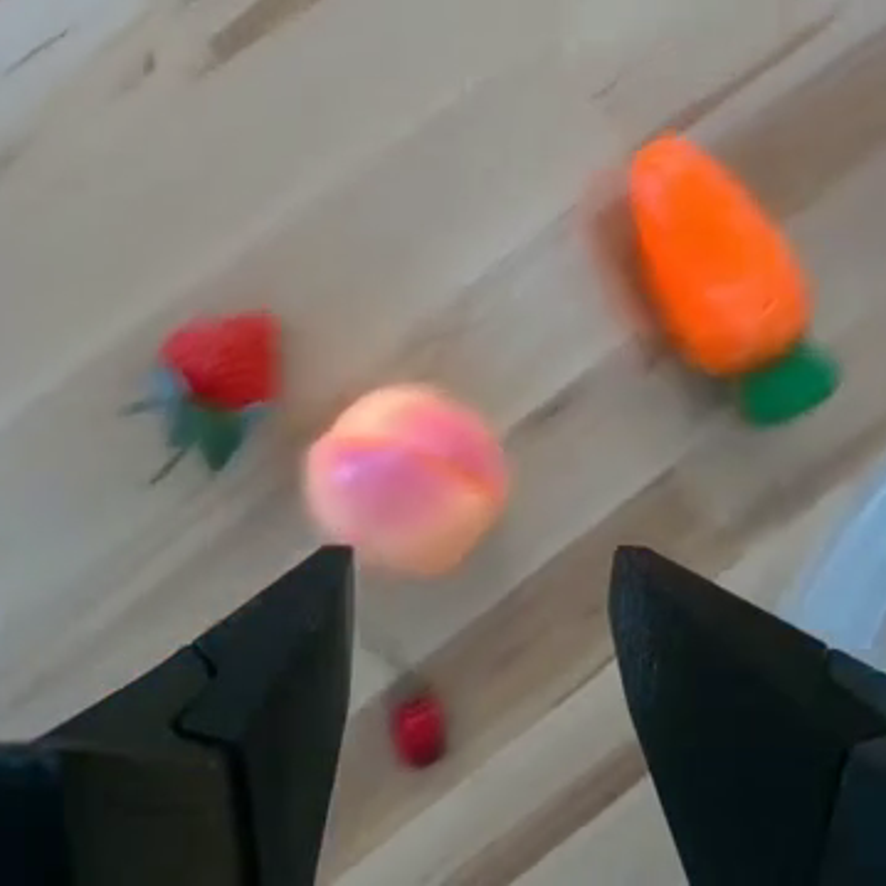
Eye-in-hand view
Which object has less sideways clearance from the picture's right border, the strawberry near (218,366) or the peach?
The peach.
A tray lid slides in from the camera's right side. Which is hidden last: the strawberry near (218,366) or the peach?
The strawberry.
